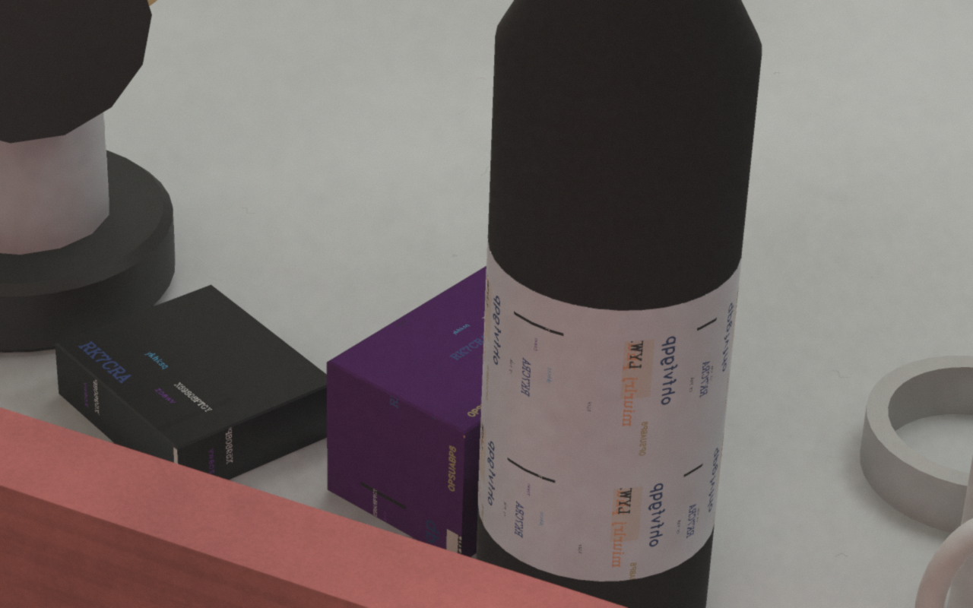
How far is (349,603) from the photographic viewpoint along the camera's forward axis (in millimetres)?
420

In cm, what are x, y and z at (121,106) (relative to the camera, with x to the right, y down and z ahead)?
(-18.4, -10.0, 125.6)

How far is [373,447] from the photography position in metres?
0.961

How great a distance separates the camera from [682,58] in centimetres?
78.4

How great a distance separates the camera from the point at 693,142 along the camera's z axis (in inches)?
31.32

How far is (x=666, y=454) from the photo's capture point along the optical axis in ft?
2.830

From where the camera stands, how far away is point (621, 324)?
0.827 meters

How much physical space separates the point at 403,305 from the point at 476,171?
0.126 m

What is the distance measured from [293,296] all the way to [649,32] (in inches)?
14.46

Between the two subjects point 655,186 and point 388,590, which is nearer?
point 388,590

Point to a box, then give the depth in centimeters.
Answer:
(195, 385), 100.5 centimeters

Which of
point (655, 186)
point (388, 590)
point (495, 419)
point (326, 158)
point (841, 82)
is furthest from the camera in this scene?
point (841, 82)

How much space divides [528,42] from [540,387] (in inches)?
4.91

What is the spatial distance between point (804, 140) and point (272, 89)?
10.71 inches

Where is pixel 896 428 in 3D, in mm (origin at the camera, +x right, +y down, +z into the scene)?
(171, 52, 1039)

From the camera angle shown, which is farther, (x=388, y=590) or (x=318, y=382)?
(x=318, y=382)

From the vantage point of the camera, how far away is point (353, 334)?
42.82 inches

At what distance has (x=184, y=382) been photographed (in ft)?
3.301
